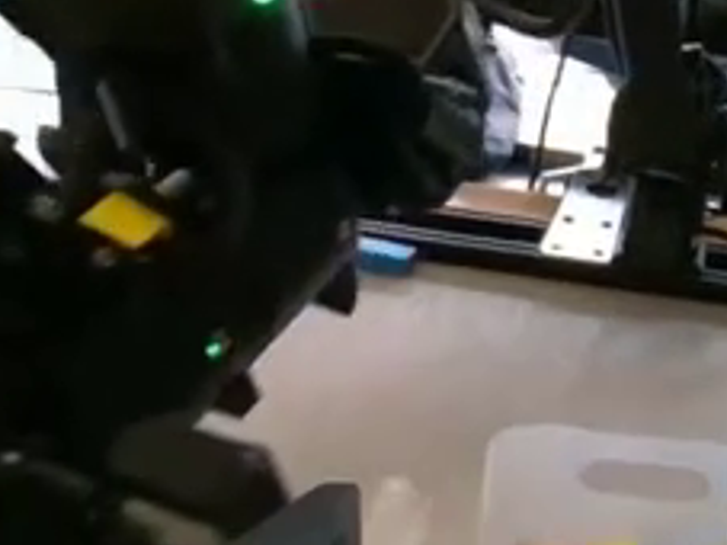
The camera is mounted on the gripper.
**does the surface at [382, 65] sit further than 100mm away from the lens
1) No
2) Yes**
2)

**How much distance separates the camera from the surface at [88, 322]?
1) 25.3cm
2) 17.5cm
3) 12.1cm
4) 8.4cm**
1)

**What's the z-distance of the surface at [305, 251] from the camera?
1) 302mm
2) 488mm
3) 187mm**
1)

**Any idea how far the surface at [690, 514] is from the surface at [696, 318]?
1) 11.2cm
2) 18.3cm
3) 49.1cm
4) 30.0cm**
4)

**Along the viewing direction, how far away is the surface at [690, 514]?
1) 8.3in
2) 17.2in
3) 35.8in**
2)

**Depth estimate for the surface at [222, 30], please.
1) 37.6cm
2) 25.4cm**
2)

